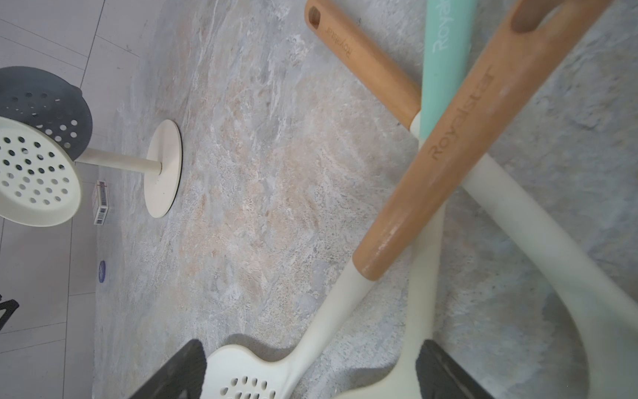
Please estimate how far the mint-green handle seen at x=448, y=30 lies from the wooden handle seen at x=438, y=153.
2.3 in.
Is the wooden handle seen at x=438, y=153 at less than 2 in from the camera?
No.
What is the distance between the camera and the mint-green handle seen at x=448, y=30?
4.5 in.
I need to know which of the surface at x=211, y=334 and the surface at x=574, y=165 is farther from the camera.
The surface at x=211, y=334.
